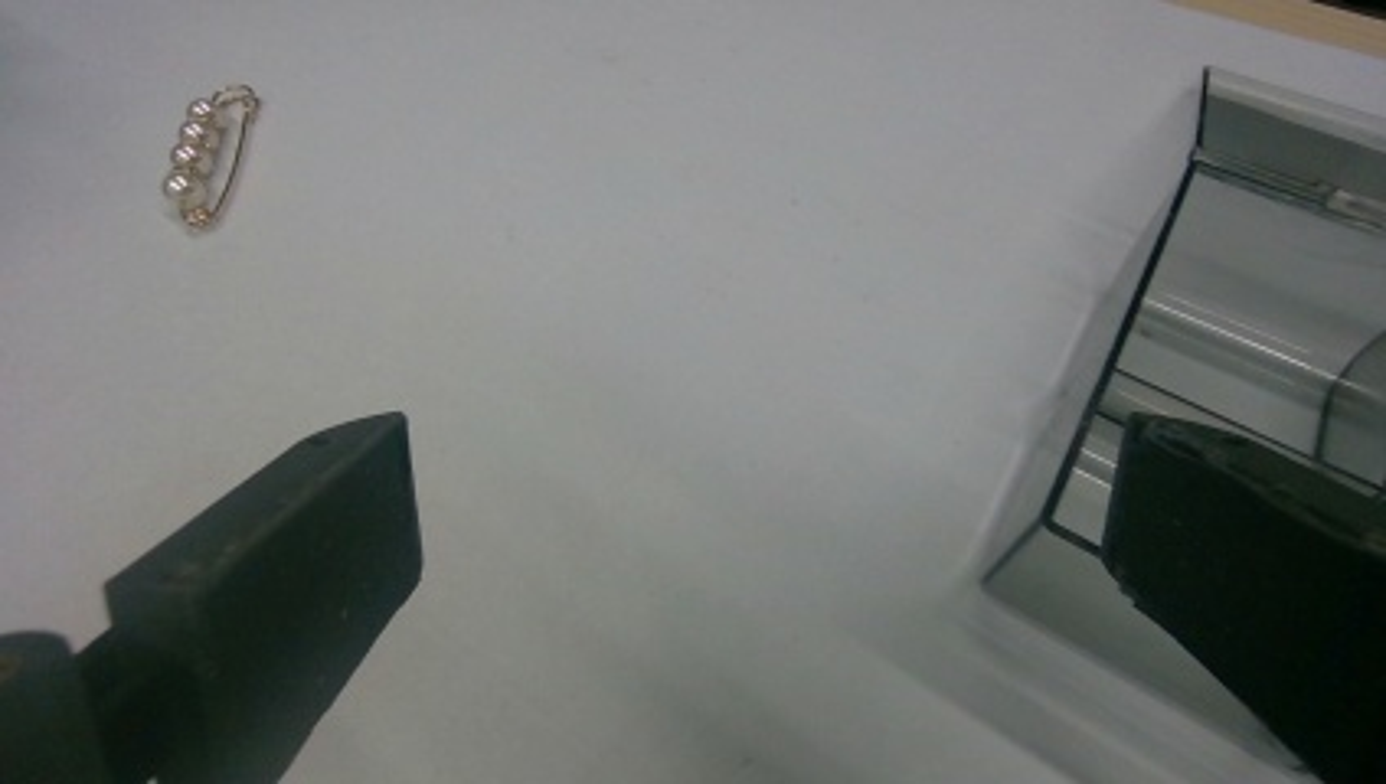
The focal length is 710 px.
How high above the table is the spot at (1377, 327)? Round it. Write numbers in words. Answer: two centimetres
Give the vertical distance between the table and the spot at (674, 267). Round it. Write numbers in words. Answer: zero centimetres
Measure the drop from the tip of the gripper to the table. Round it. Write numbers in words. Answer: six centimetres
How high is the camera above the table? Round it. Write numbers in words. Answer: sixteen centimetres
